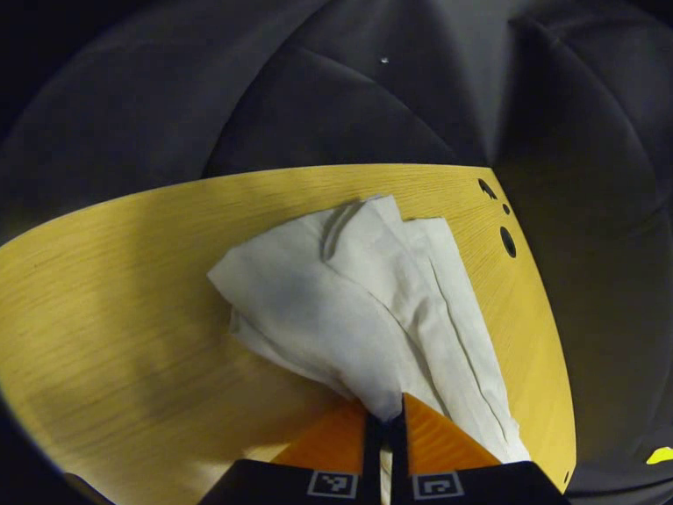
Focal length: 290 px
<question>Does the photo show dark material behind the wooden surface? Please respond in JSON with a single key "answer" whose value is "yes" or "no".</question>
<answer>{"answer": "yes"}</answer>
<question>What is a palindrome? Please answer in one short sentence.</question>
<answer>A palindrome is a word or phrase that reads the same forwards and backwards.</answer>
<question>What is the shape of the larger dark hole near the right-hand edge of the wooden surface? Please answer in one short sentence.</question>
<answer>The hole appears oval in shape.</answer>
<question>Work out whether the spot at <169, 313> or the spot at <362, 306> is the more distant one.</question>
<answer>The spot at <362, 306>.</answer>
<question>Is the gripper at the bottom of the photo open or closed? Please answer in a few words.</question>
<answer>Closed, pinching the fabric</answer>
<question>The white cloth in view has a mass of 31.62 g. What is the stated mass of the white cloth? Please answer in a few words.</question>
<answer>31.62 g</answer>
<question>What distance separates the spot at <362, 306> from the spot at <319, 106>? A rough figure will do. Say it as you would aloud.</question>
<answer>Thirty-nine centimetres.</answer>
